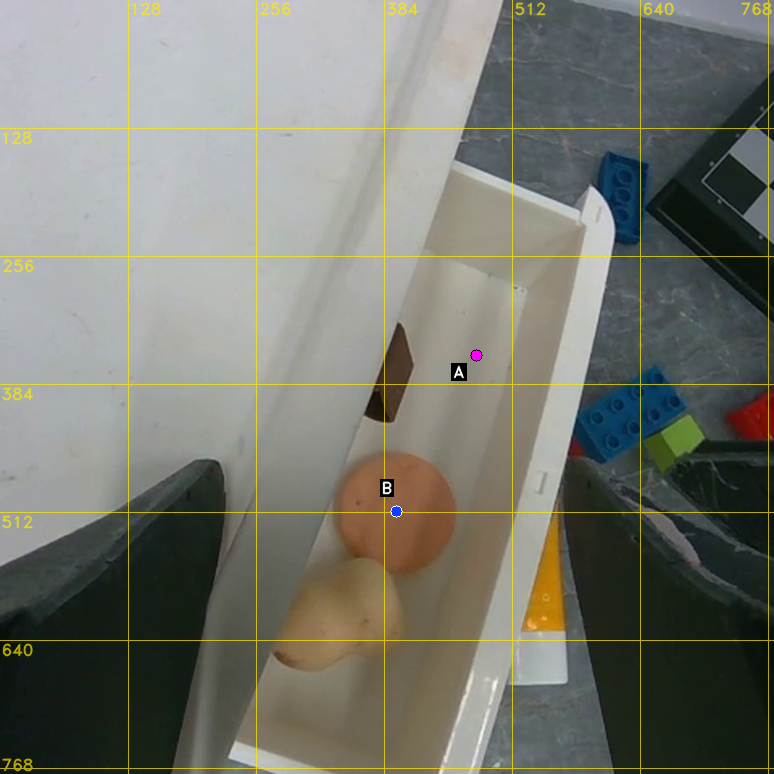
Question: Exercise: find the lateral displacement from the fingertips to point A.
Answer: right 4.1 centimeters

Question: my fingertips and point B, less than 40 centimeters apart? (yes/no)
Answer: yes

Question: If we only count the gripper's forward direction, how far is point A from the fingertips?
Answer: 15.4 centimeters

